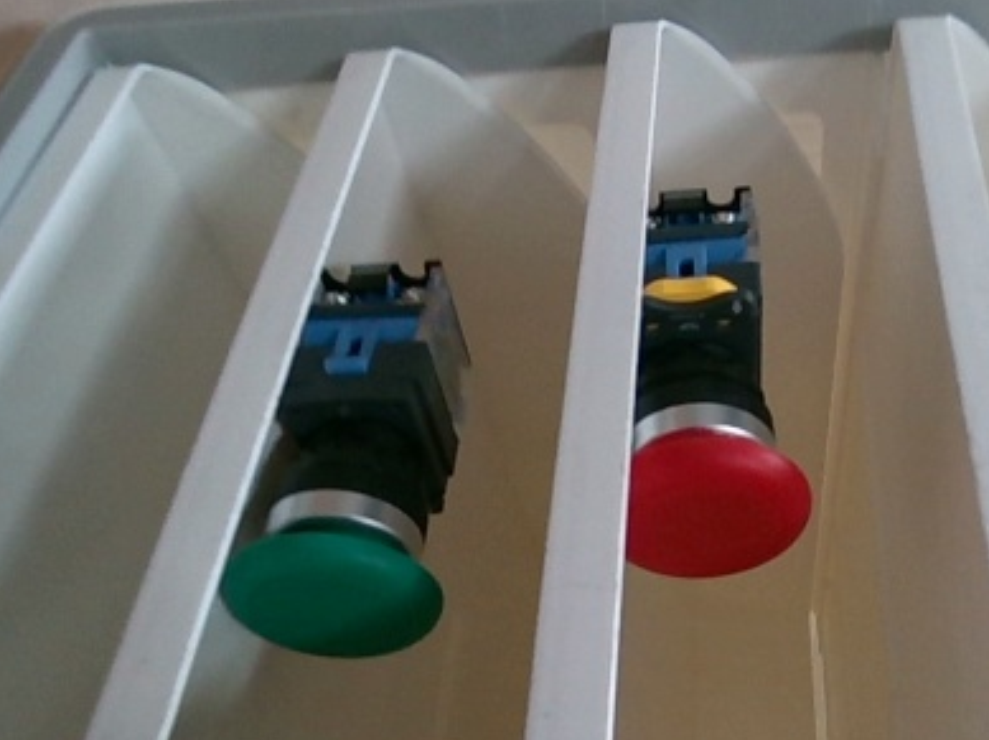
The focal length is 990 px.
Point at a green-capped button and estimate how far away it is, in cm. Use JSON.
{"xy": [324, 591], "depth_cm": 16.7}
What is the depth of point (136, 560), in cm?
23.0
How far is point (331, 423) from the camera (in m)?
0.18
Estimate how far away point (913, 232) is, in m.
0.20
